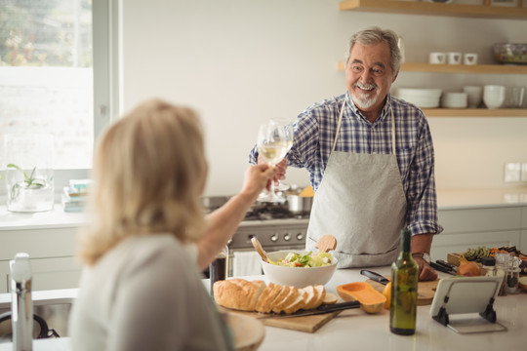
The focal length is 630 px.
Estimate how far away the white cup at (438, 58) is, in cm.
424.0
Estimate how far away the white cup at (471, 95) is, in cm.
444.5
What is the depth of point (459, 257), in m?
2.379
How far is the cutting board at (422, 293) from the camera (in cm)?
201.4
